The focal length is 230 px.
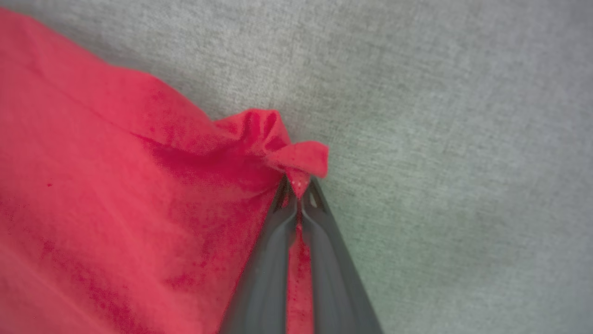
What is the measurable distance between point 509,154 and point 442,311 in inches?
3.38

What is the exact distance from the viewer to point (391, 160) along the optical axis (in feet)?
0.304

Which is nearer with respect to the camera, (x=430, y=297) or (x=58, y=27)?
(x=58, y=27)

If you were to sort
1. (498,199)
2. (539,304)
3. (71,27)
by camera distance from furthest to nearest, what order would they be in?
(539,304) → (498,199) → (71,27)

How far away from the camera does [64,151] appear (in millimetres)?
87

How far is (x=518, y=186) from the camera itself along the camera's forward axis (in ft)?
0.326

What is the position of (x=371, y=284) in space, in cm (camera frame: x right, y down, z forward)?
(3.7, 5.8, 10.8)

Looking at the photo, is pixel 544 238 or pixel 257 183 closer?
pixel 257 183

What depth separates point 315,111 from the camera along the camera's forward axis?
8.6cm

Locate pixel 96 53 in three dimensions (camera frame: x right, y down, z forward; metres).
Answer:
(-0.071, -0.040, 0.078)

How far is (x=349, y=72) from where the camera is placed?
84 mm

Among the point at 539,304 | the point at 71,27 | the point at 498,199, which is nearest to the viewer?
the point at 71,27

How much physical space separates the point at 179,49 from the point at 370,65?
69 mm

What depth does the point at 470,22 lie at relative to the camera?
8.3 cm

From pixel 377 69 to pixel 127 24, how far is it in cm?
9.1

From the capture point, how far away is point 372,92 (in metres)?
0.086

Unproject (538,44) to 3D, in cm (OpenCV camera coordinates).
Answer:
(9.9, -4.9, 8.6)

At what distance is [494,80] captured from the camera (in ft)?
0.288

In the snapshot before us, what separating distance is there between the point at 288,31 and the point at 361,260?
0.100 metres

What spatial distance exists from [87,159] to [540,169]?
0.640 feet

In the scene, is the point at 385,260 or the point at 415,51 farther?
the point at 385,260

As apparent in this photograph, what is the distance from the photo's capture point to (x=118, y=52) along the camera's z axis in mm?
78
